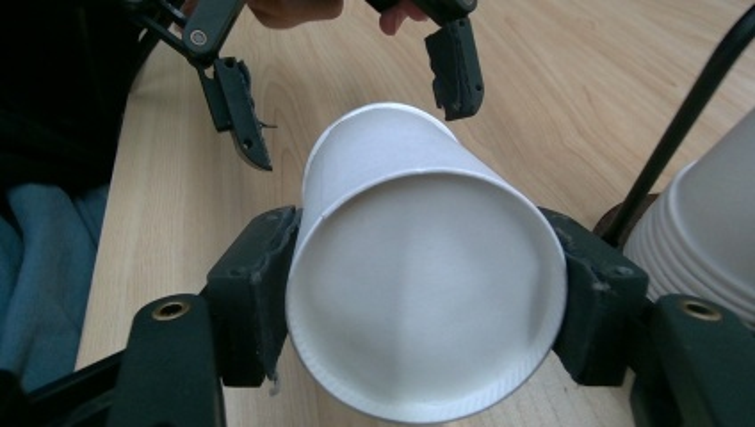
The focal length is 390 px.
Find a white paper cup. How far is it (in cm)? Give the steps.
Position in the image: (426, 298)
Endpoints: (317, 378), (496, 175)
Span in pixels = √((496 - 317)² + (378 - 175)²) = 271 px
Actual span ≈ 5.2 cm
Depth = focal length · actual span / span in pixels = 390 · 5.2 / 271 = 7.5 cm
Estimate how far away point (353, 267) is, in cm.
7.5
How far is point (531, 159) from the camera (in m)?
0.248
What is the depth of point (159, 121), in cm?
31.2
